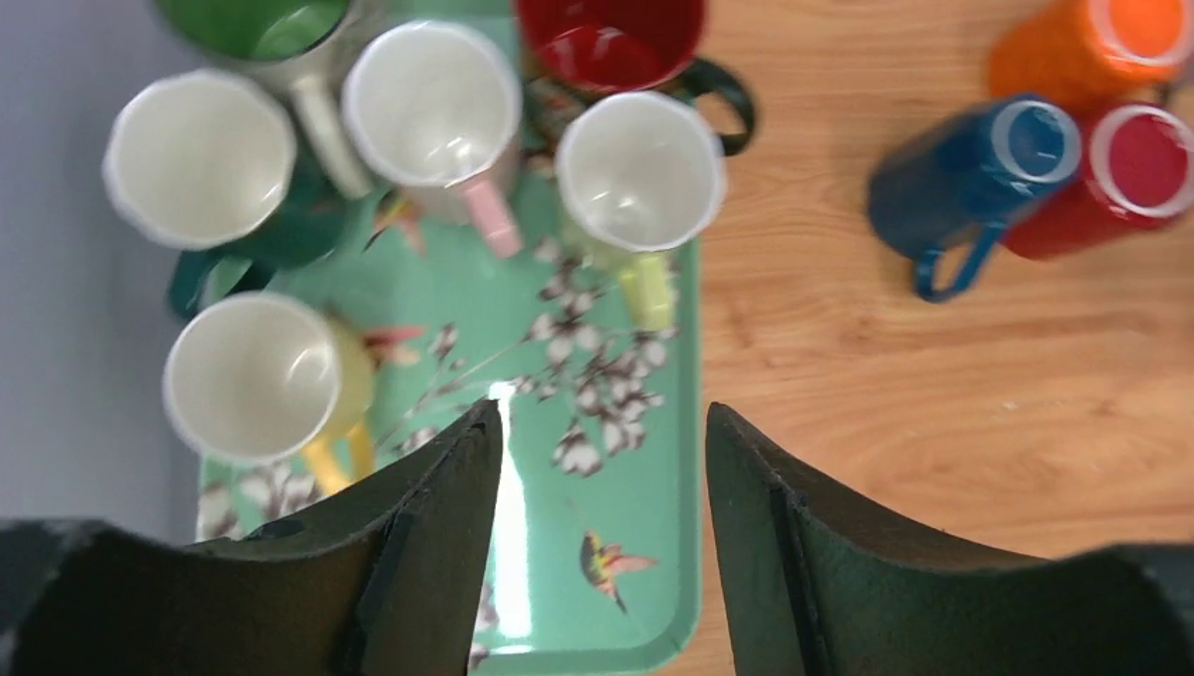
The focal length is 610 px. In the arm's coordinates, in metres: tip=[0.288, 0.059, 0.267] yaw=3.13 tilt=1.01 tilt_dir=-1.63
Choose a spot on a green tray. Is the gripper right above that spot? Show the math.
Green tray: pixel (507, 330)
Going straight down, the gripper lands at: (575, 414)
Error right in the image ≈ -0.046 m
Error up in the image ≈ 0.054 m
Image right, in the arm's axes = (cos(yaw), sin(yaw)) = (cos(3.13), sin(3.13)) = (-1.000, 0.012)
Image up, in the arm's axes = (-sin(yaw), cos(yaw)) = (-0.012, -1.000)
Move = error right × image right + error up × image up = -0.046 × (-1.000, 0.012) + 0.054 × (-0.012, -1.000) = (0.045, -0.055) m
New position = tip + move = (0.288, 0.059) + (0.045, -0.055) = (0.333, 0.004) m
Distance to move = √(0.045² + (-0.055)²) = 0.071 m
Lined up (within 0.02 m)? 0.071 ≥ 0.02, so no
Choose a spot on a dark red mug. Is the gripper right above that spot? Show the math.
Dark red mug: pixel (1129, 196)
Going straight down, the gripper lands at: (575, 414)
Error right in the image ≈ 0.334 m
Error up in the image ≈ 0.134 m
Image right, in the arm's axes = (cos(yaw), sin(yaw)) = (cos(3.13), sin(3.13)) = (-1.000, 0.012)
Image up, in the arm's axes = (-sin(yaw), cos(yaw)) = (-0.012, -1.000)
Move = error right × image right + error up × image up = 0.334 × (-1.000, 0.012) + 0.134 × (-0.012, -1.000) = (-0.336, -0.130) m
New position = tip + move = (0.288, 0.059) + (-0.336, -0.130) = (-0.048, -0.071) m
Distance to move = √((-0.336)² + (-0.130)²) = 0.360 m
Lined up (within 0.02 m)? 0.360 ≥ 0.02, so no
